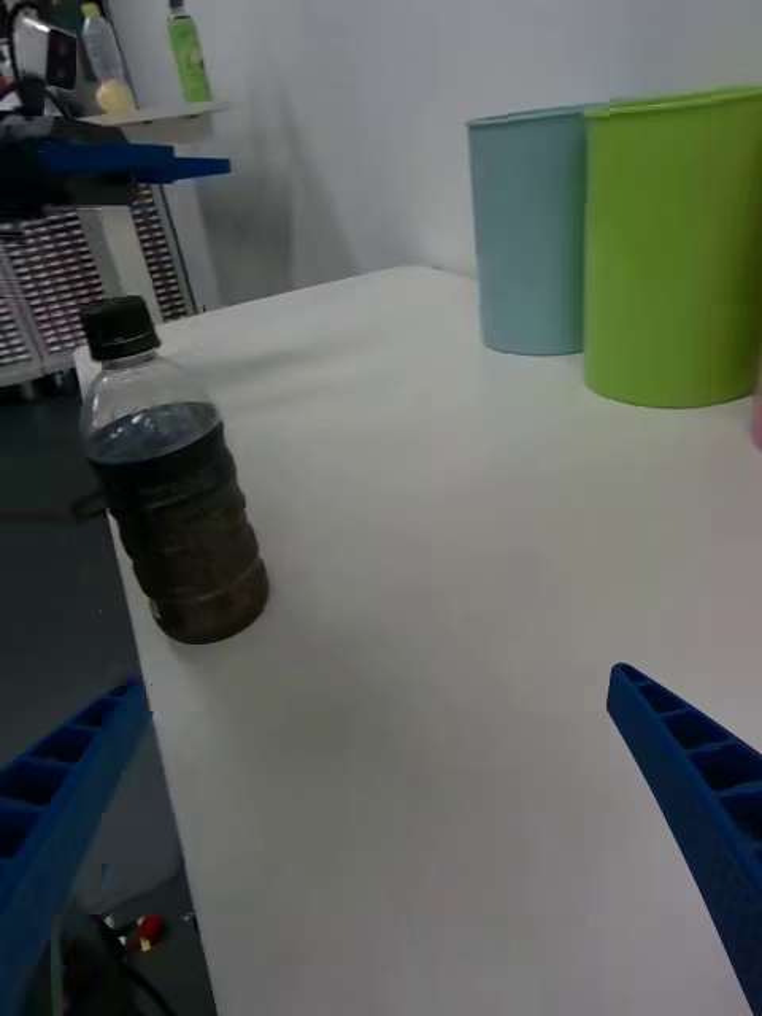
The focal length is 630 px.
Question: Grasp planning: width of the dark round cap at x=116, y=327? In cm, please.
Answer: 2.8 centimeters.

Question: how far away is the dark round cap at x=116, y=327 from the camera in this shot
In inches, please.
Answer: 10.8 inches.

